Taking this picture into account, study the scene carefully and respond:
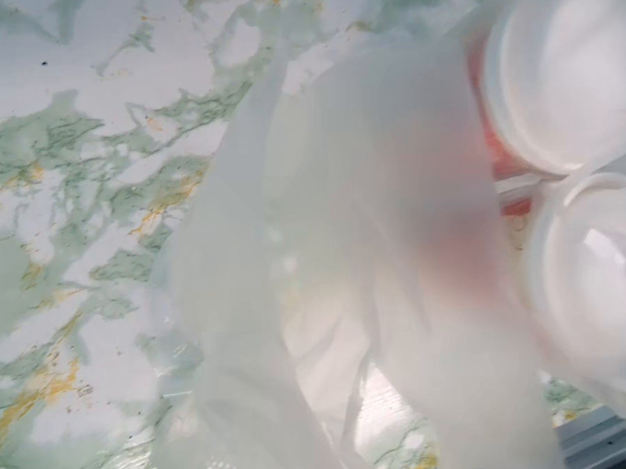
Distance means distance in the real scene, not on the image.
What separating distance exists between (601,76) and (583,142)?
2.8 centimetres

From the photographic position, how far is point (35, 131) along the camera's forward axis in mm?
302

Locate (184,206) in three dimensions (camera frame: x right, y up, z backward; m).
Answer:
(-0.094, 0.020, -0.336)

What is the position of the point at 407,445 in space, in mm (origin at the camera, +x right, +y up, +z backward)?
(78, -165, -397)

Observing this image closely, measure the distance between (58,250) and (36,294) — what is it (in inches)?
1.20

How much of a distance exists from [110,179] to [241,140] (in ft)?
0.318

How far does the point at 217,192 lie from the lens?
33.8cm

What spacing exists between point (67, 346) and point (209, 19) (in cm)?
24.1

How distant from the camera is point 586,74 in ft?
0.709

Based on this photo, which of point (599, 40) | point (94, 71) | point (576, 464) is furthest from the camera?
point (576, 464)

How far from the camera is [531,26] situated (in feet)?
0.741

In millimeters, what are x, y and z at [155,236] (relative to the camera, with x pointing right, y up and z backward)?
(-113, -1, -328)

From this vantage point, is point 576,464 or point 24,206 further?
point 576,464

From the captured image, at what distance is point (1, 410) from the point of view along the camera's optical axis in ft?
0.961

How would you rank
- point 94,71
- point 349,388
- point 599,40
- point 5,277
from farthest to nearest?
point 349,388 → point 94,71 → point 5,277 → point 599,40

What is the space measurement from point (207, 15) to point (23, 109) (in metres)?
0.144

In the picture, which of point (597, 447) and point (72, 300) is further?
point (597, 447)

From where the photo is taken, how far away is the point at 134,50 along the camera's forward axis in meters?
0.325

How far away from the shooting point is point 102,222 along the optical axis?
0.316 meters

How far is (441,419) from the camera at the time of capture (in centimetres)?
31.9

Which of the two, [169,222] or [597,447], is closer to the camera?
[169,222]

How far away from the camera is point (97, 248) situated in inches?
12.38

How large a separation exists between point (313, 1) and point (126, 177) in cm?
19.5
